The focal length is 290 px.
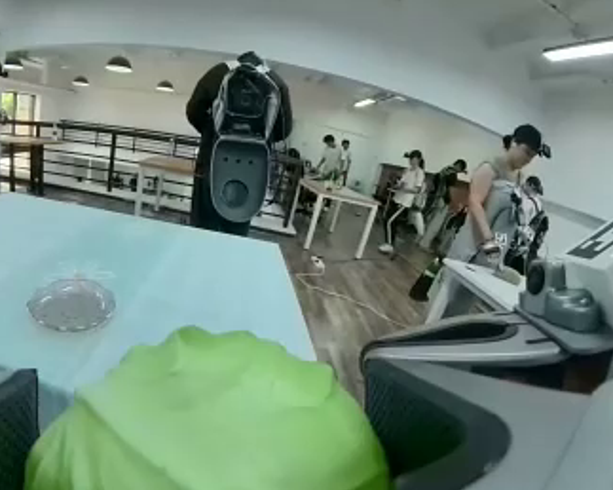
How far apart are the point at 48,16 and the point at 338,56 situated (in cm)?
363.2

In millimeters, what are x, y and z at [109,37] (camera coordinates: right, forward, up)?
(-2092, 2342, 2514)

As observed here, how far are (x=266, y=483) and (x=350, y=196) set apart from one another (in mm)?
3355

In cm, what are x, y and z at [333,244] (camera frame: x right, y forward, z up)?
(33.7, 379.0, 1.2)

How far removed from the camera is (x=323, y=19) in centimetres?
287.3

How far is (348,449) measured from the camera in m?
0.090

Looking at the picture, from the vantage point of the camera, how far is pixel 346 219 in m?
4.640

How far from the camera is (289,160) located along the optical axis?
3792 mm

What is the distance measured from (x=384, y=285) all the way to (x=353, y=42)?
267.2 cm

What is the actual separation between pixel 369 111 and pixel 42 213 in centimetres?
514.9

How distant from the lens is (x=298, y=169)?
378.7 cm

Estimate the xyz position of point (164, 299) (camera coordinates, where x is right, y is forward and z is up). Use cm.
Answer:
(-27.9, 52.5, -11.4)

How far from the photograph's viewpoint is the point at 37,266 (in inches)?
17.34

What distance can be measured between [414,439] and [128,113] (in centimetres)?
525.4

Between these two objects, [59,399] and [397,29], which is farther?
[397,29]

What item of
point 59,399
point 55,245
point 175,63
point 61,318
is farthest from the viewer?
point 175,63

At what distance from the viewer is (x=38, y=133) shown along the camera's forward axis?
2455mm

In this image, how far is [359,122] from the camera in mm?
4953

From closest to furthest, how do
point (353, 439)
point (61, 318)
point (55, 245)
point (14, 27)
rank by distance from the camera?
point (353, 439), point (61, 318), point (55, 245), point (14, 27)

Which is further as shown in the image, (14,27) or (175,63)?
(175,63)

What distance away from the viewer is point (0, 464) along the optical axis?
4.3cm

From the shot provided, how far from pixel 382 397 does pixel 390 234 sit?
4.401m

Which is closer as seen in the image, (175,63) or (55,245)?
(55,245)
